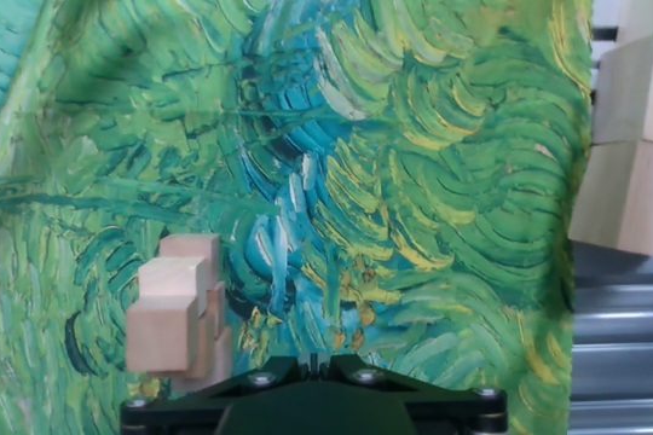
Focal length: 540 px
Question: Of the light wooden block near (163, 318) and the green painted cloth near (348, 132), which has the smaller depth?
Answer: light wooden block

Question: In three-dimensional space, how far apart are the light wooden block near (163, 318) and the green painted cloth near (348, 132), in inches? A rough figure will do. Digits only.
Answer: 6

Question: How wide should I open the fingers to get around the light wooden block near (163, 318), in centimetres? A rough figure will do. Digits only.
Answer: 4

